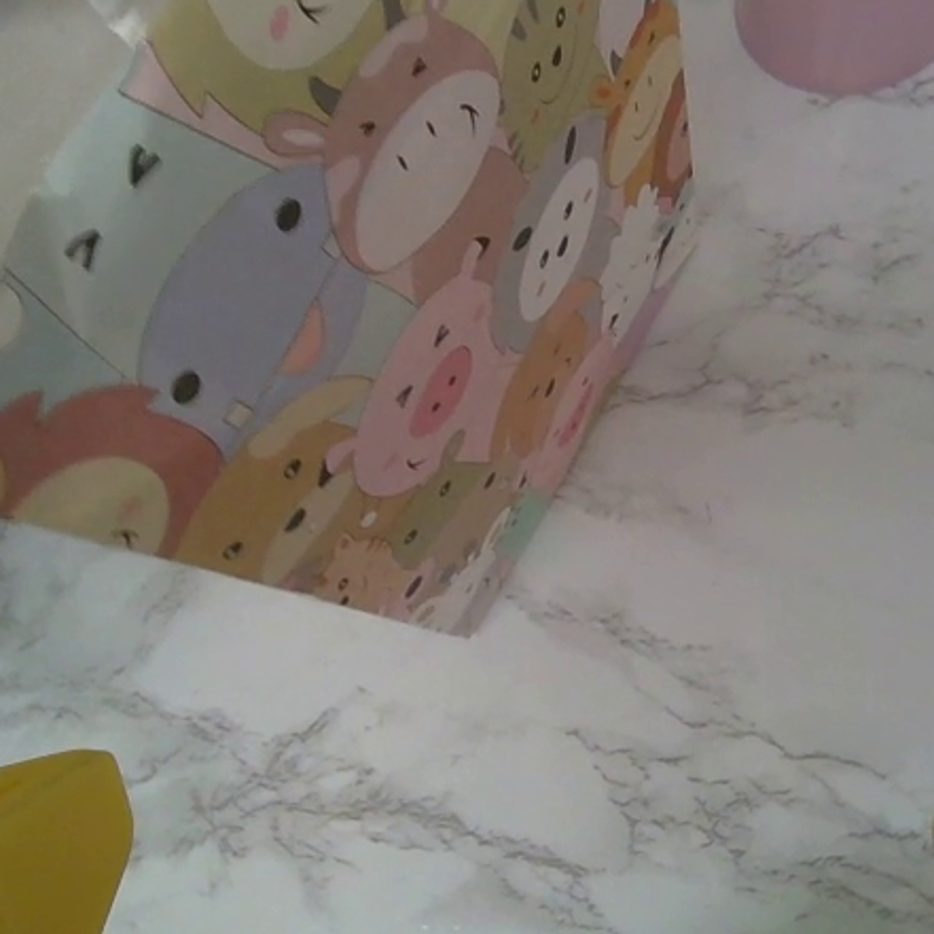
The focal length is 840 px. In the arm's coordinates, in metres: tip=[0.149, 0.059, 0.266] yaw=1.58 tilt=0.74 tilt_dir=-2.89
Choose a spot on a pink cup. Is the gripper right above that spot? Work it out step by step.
Pink cup: at (831, 24)
Where the gripper would land: (671, 742)
Gap right in the image ≈ 0.083 m
Gap up in the image ≈ 0.291 m
Image right, in the arm's axes = (cos(yaw), sin(yaw)) = (cos(1.58), sin(1.58)) = (-0.009, 1.000)
Image up, in the arm's axes = (-sin(yaw), cos(yaw)) = (-1.000, -0.009)
Move = gap right * image right + gap up * image up = 0.083 * (-0.009, 1.000) + 0.291 * (-1.000, -0.009) = (-0.292, 0.080) m
New position = tip + move = (0.149, 0.059) + (-0.292, 0.080) = (-0.143, 0.139) m
Length of the move = sqrt((-0.292)^2 + 0.080^2) = 0.303 m
Lined up (within 0.02 m)? 0.303 >= 0.02, so no
